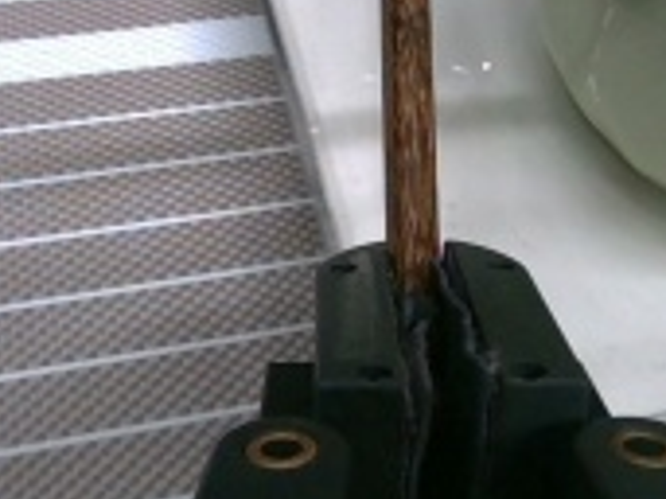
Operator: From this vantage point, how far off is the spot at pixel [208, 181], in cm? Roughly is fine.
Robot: about 16 centimeters
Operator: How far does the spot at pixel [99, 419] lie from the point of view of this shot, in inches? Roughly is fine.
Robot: about 5 inches
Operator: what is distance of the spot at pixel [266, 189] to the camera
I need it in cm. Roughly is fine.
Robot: about 16 centimeters
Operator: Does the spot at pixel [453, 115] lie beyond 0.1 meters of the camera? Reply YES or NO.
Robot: YES
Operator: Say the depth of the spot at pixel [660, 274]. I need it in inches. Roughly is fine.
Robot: about 6 inches
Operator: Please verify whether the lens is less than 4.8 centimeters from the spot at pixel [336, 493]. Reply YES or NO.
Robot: NO
